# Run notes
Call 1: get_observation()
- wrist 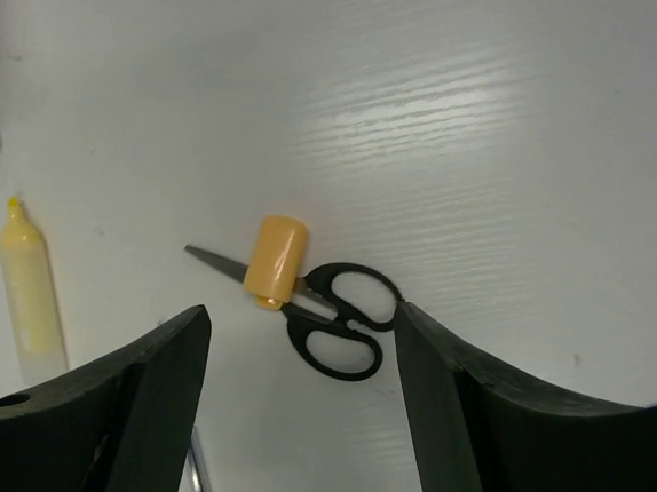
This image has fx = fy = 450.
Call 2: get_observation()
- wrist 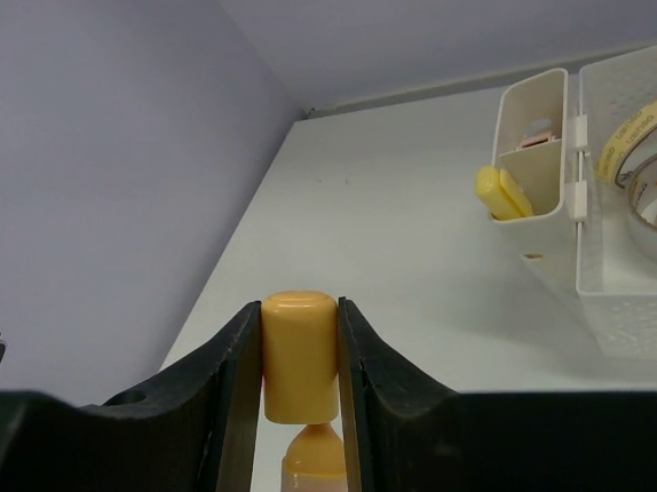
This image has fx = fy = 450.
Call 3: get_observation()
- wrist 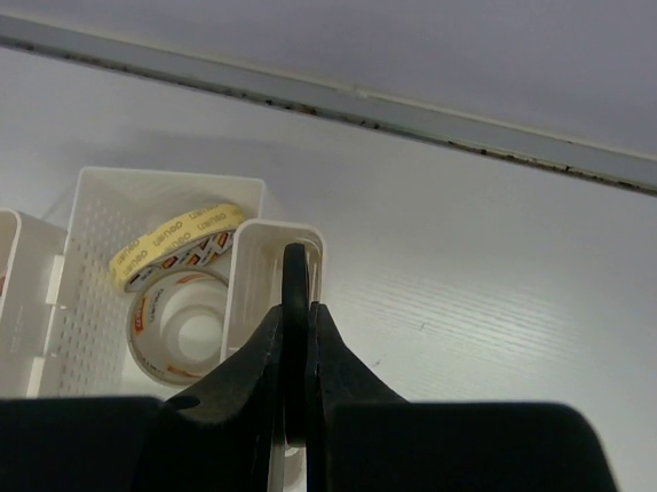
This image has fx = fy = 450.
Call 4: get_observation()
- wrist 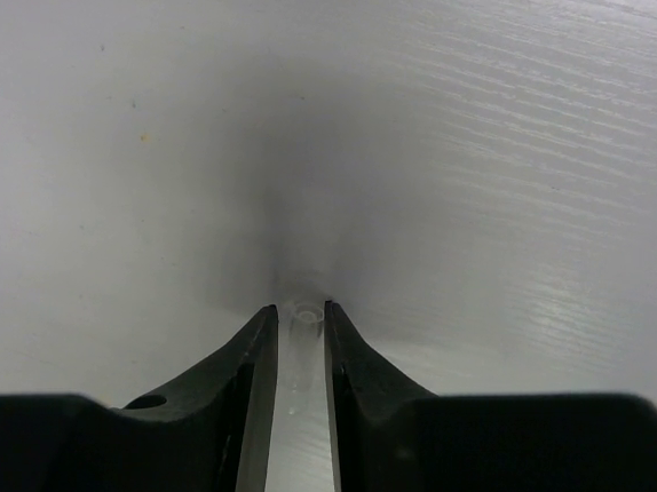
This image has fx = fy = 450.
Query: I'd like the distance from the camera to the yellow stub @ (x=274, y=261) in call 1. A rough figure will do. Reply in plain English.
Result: The estimated depth of the yellow stub @ (x=274, y=261) in call 1 from the camera is 21 cm.
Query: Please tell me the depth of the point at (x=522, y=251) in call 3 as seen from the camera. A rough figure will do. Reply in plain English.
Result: Along the camera's viewing axis, the point at (x=522, y=251) in call 3 is 36 cm out.
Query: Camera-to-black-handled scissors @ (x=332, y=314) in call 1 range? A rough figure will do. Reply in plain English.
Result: The camera is separated from the black-handled scissors @ (x=332, y=314) in call 1 by 23 cm.
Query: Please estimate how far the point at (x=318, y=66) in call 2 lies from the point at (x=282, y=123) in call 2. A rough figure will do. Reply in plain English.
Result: The estimated distance from the point at (x=282, y=123) in call 2 to the point at (x=318, y=66) in call 2 is 12 cm.
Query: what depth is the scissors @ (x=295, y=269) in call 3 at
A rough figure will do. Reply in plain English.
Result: The camera is separated from the scissors @ (x=295, y=269) in call 3 by 13 cm.
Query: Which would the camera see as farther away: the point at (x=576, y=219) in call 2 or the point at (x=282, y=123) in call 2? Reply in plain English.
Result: Between the point at (x=282, y=123) in call 2 and the point at (x=576, y=219) in call 2, the one that lies farther from the camera is the point at (x=282, y=123) in call 2.
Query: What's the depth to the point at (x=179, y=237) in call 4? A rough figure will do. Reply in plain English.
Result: The depth of the point at (x=179, y=237) in call 4 is 15 cm.
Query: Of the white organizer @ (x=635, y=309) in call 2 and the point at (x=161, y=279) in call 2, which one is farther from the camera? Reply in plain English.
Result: Comparing the white organizer @ (x=635, y=309) in call 2 and the point at (x=161, y=279) in call 2, the more distant object is the point at (x=161, y=279) in call 2.
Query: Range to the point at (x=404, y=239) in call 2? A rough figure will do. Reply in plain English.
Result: The range from the camera to the point at (x=404, y=239) in call 2 is 50 cm.
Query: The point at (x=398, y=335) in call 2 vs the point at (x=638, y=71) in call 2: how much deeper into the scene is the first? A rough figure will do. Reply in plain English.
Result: From the camera, the point at (x=398, y=335) in call 2 is more distant than the point at (x=638, y=71) in call 2 by 9 cm.
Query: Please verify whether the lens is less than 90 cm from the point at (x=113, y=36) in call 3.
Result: Yes
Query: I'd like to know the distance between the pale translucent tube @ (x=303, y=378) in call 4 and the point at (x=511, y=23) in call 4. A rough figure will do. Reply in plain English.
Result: The direct distance between the pale translucent tube @ (x=303, y=378) in call 4 and the point at (x=511, y=23) in call 4 works out to 12 cm.
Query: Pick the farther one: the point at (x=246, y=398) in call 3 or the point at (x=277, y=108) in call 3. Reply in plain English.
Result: Between the point at (x=246, y=398) in call 3 and the point at (x=277, y=108) in call 3, the more distant from the lens is the point at (x=277, y=108) in call 3.
